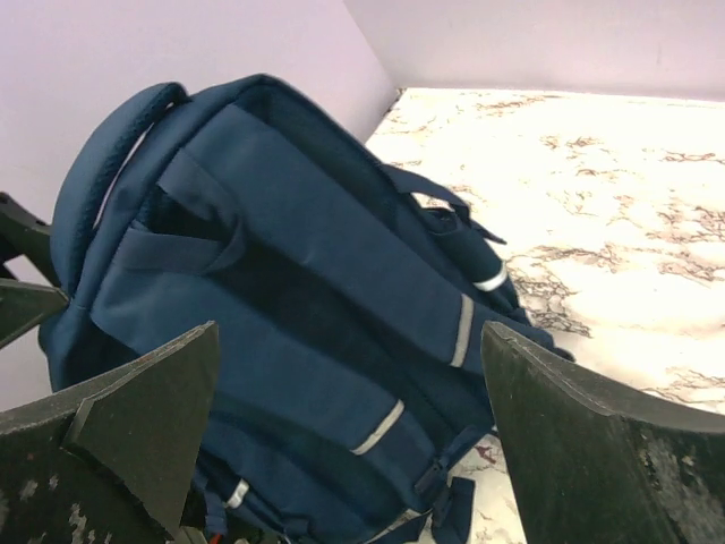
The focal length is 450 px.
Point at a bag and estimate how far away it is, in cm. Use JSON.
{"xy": [250, 218], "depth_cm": 26.6}
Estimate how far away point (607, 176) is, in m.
0.563
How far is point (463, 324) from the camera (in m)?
0.321
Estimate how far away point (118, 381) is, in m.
0.095
